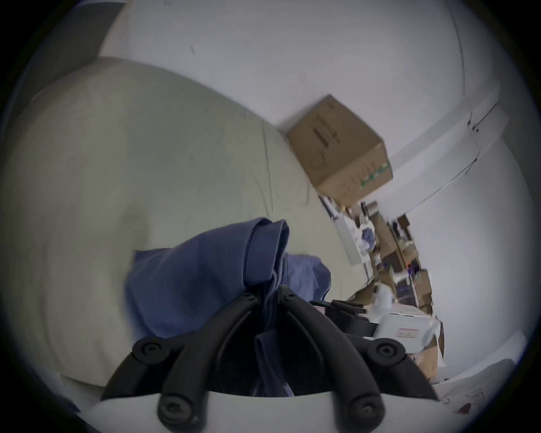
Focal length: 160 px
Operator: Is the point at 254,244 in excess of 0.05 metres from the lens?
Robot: yes
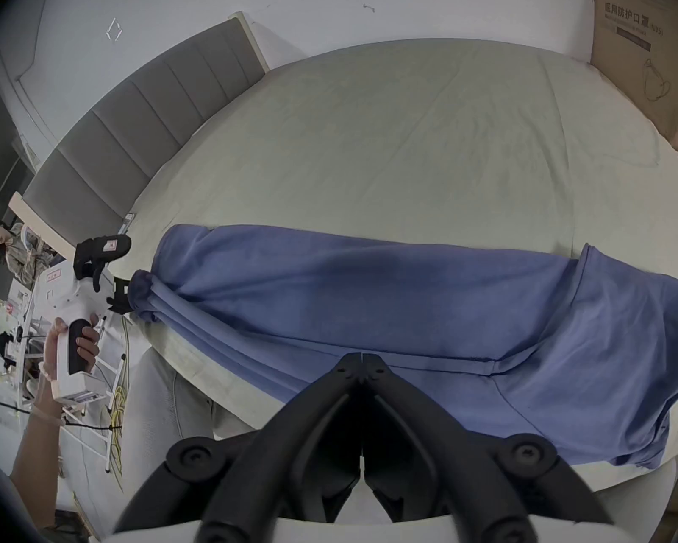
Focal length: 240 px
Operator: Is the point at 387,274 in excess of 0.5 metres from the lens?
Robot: no
